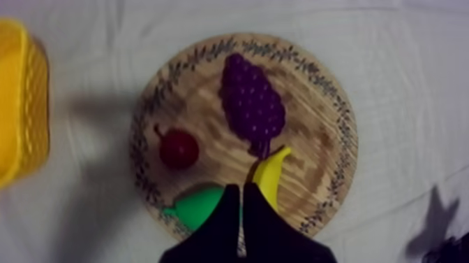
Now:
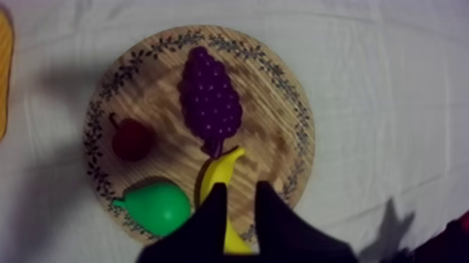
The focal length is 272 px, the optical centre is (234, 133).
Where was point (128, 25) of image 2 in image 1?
[162, 39]
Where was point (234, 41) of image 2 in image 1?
[266, 45]
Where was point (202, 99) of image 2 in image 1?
[244, 103]
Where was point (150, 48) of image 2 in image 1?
[186, 60]
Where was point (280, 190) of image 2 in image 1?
[327, 185]
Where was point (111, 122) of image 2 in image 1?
[156, 133]
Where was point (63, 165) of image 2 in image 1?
[111, 180]
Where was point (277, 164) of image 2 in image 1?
[323, 159]
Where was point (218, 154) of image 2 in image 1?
[266, 154]
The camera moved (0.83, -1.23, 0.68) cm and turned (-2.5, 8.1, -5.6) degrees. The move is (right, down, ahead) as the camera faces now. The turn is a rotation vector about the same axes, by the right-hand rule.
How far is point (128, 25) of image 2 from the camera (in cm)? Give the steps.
Same point in image 1: (162, 39)
Lens distortion: too large to triangulate
Depth by eye ≈ 33.0 cm
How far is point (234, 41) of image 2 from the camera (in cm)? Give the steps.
Same point in image 1: (266, 45)
Lens distortion: small
Corrected for the turn = (266, 45) rotated by (2.5, -8.1, 5.6) degrees = (237, 34)
Shift in y = 34 − 41 = -7 px, too small to triangulate
Depth by eye ≈ 35.6 cm
